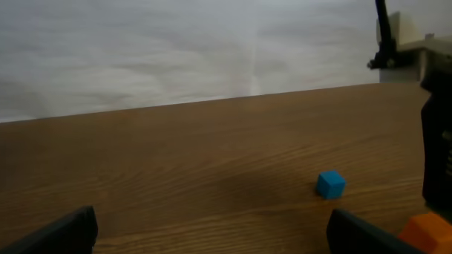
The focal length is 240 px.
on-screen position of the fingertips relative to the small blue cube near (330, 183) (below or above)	below
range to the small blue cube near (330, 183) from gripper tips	29 cm
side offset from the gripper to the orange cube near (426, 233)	19 cm right
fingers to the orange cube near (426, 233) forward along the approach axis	10 cm
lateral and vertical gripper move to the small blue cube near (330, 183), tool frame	15 cm right and 13 cm down
